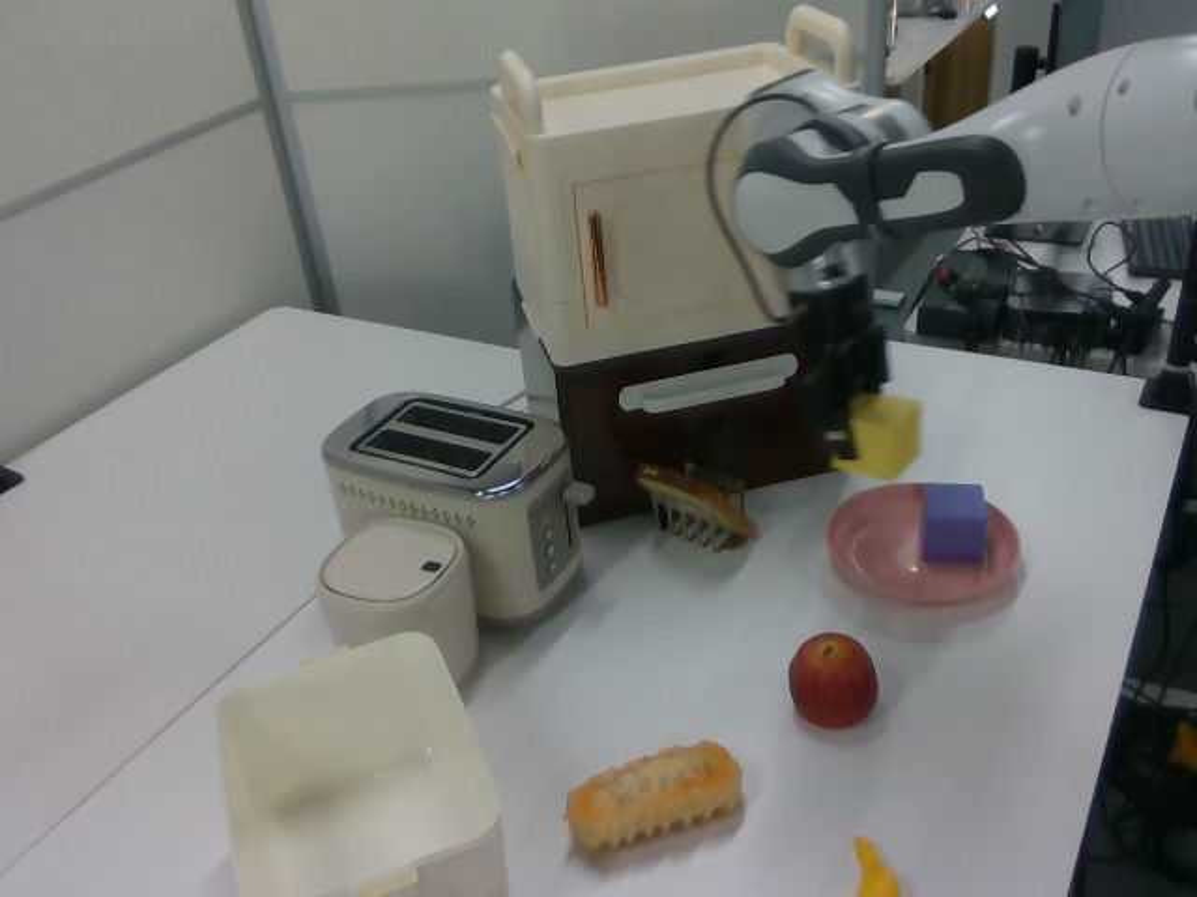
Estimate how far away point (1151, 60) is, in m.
0.677
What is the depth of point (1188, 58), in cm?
65.8
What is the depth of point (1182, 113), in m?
0.652
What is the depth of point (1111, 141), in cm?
68.9
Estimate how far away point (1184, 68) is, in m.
0.656
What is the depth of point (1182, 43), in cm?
67.2
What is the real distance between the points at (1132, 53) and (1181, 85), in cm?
5.3
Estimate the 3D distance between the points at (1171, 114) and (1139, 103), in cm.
2.2
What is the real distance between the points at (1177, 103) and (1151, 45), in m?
0.059
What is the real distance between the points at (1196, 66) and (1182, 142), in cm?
4.3
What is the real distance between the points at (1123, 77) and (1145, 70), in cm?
1.3
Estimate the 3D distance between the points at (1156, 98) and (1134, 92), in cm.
1.6
